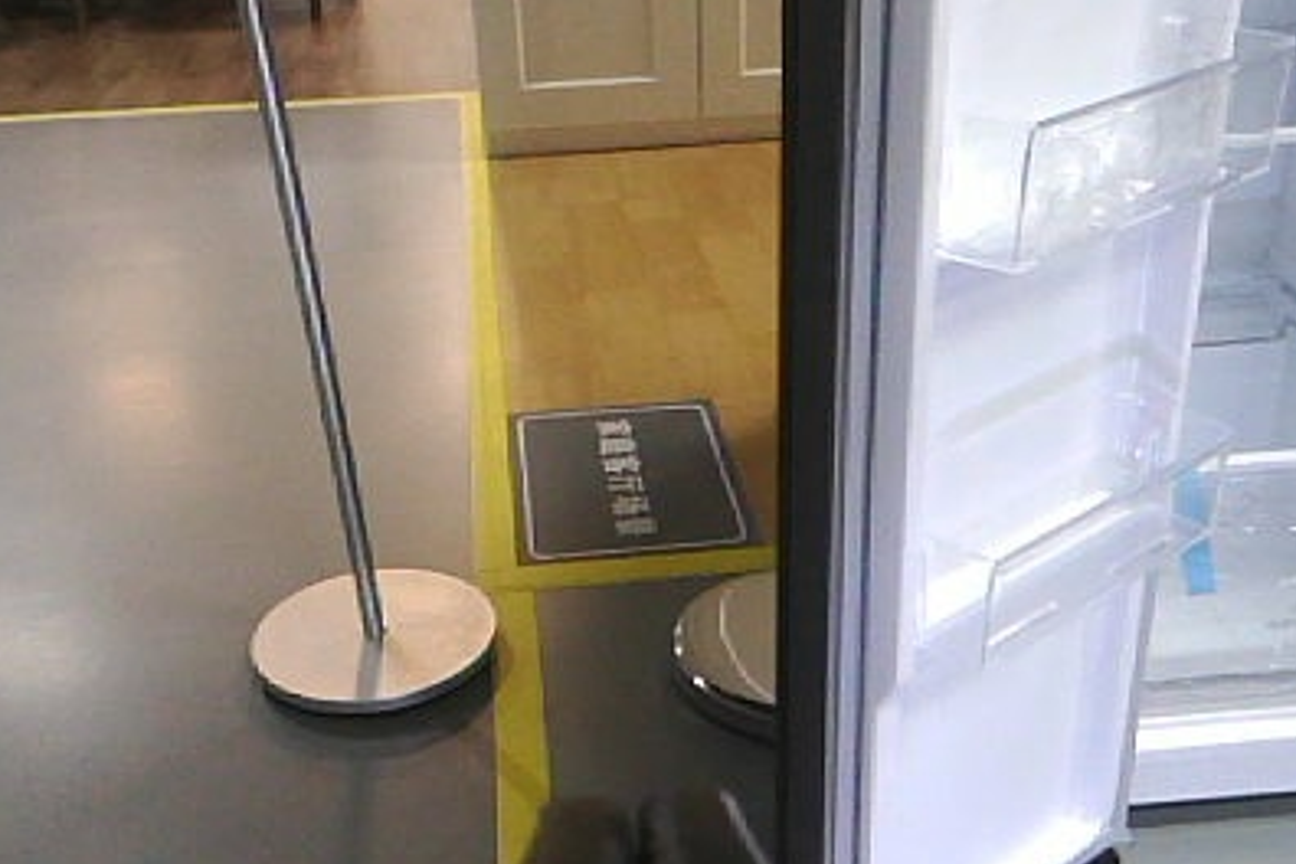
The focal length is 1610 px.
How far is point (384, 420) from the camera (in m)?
2.375
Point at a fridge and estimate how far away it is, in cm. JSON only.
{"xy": [1225, 109], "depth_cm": 100.3}
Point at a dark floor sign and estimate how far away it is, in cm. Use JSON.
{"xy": [620, 482], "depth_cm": 215.7}
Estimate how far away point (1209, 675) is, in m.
1.485
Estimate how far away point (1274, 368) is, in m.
1.667
